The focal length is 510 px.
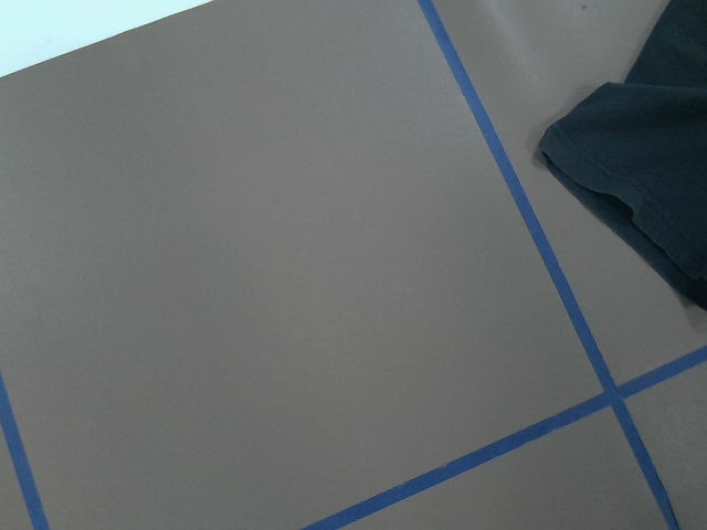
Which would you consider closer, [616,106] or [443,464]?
[443,464]

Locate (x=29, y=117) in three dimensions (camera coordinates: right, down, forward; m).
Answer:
(-0.251, -0.116, 0.395)

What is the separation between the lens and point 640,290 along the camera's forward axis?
383 mm

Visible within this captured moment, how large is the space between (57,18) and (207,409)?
1.409ft

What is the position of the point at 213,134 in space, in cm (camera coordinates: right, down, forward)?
(-10.8, -10.3, 39.6)

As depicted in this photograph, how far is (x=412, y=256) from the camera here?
0.384m

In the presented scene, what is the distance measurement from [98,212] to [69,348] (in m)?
0.102

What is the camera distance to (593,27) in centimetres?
41.8

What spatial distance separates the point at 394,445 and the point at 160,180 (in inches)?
10.29

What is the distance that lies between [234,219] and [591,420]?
0.980ft

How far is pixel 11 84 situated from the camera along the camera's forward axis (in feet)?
1.311

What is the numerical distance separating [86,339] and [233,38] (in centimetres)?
25.7

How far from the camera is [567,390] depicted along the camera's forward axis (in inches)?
14.60

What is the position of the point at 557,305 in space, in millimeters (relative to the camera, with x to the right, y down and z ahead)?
(150, 28, 381)

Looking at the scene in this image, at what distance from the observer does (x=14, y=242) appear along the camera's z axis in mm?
380

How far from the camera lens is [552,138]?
0.395m

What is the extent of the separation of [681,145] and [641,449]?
234mm

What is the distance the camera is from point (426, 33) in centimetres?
41.3

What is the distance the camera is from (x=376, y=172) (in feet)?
1.293
